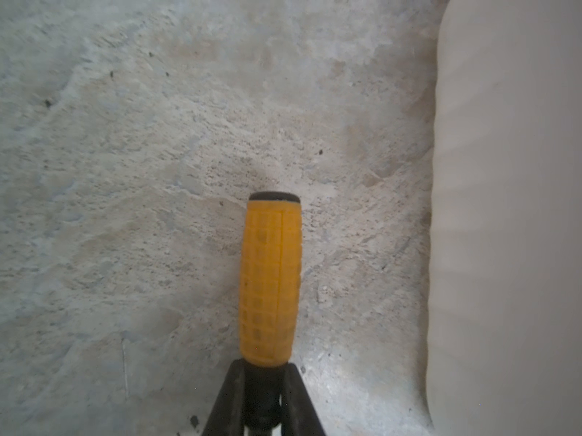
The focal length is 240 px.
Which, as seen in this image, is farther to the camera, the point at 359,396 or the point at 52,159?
the point at 359,396

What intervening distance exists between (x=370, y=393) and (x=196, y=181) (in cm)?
12.0

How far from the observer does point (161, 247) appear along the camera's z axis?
9.4cm

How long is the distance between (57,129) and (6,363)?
85 mm

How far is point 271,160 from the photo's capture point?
10.8 centimetres

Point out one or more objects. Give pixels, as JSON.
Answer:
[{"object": "screwdriver", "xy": [270, 279]}]

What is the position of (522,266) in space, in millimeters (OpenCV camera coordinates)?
(67, 13, 80)

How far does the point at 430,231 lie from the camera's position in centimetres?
11.9

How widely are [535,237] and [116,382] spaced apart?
0.148m

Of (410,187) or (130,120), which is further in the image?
(410,187)

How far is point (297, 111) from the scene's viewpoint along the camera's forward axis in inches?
4.41

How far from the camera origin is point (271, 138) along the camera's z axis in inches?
4.26

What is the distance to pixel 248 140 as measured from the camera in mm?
105

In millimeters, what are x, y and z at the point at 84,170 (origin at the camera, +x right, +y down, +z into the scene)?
(-81, -17, 87)

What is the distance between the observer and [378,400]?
0.387 ft

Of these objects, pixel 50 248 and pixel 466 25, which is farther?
pixel 466 25

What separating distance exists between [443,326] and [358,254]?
4.2 cm

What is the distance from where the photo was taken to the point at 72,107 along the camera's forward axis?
3.41 inches
